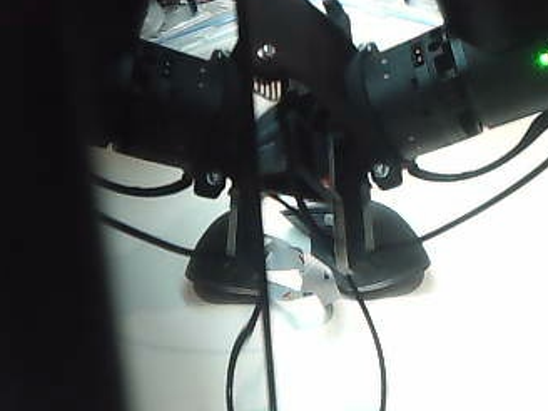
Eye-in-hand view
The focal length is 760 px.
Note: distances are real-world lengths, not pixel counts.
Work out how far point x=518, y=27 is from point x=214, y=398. About 26.0cm apart.
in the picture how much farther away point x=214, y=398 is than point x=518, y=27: About 10.9cm.
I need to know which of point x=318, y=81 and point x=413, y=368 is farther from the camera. Point x=413, y=368.
